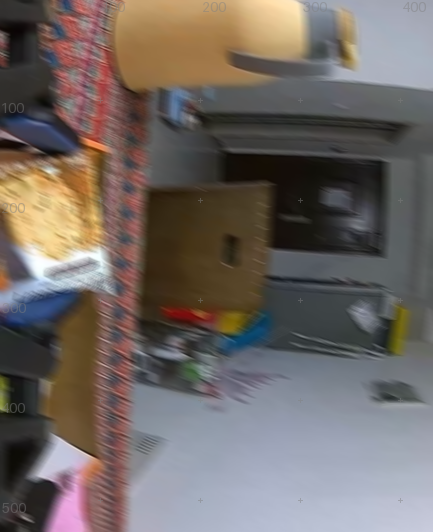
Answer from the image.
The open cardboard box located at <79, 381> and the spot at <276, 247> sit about 445.1 centimetres from each other.
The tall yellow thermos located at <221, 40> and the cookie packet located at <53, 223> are 36.7 centimetres apart.
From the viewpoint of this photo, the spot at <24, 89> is 7.4 centimetres away.
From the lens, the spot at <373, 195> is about 440.6 centimetres away.
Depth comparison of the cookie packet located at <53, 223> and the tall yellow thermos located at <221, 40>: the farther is the tall yellow thermos.
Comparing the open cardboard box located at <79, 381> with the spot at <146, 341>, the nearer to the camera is the open cardboard box located at <79, 381>.
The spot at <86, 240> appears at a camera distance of 14.0 centimetres.
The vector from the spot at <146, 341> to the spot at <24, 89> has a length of 206.4 centimetres.
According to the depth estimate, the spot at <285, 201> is 463.5 centimetres from the camera.
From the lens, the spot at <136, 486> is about 114.0 centimetres away.
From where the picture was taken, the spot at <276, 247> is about 470.2 centimetres away.
